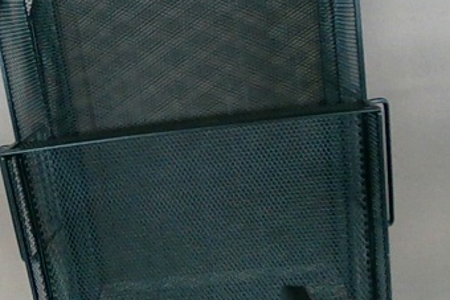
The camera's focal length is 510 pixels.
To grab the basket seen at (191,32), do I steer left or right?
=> right
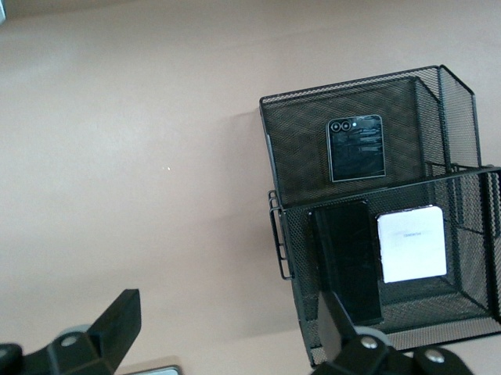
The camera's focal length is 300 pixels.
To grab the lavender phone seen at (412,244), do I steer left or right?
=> right
